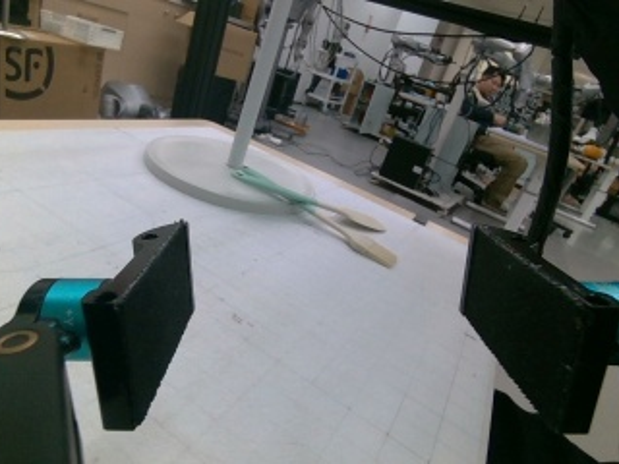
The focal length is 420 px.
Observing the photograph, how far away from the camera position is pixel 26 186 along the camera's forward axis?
0.338 metres

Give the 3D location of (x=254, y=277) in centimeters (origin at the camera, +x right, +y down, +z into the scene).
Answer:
(-4.4, 3.6, 33.3)

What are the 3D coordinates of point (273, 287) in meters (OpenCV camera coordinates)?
(-0.028, 0.043, 0.329)

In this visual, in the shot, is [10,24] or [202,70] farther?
[10,24]

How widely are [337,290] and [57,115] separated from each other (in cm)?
188.0

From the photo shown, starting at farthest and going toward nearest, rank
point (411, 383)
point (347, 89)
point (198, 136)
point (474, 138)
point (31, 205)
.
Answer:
point (347, 89) > point (474, 138) > point (198, 136) > point (31, 205) > point (411, 383)

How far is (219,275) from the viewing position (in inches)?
12.51

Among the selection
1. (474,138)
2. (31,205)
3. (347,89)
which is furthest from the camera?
(347,89)

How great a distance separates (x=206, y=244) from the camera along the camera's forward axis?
0.354m

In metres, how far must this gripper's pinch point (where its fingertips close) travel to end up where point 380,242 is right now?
0.392

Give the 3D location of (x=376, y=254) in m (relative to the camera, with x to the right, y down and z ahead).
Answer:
(0.069, 0.023, 0.444)

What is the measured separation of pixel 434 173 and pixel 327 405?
3334mm

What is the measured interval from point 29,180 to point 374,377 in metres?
0.324

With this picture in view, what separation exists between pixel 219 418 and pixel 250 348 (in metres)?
0.057

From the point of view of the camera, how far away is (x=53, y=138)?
45.0cm

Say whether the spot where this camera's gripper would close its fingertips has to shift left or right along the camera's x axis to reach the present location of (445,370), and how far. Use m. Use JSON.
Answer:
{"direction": "right", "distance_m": 0.094}

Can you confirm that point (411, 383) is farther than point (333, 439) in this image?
Yes

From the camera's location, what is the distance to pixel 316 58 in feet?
14.478

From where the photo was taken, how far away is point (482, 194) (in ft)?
12.203

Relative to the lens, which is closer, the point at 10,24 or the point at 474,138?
the point at 10,24

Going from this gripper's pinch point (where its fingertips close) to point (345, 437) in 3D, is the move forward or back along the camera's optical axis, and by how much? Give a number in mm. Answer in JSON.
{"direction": "forward", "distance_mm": 106}

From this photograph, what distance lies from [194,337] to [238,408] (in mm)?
56

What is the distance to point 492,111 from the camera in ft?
10.846

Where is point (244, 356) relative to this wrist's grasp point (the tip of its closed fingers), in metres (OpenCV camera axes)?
(-0.043, 0.067, 0.135)

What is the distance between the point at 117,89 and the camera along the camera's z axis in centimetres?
235.5

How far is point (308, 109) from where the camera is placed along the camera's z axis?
15.511 feet

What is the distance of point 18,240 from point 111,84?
244.5 cm
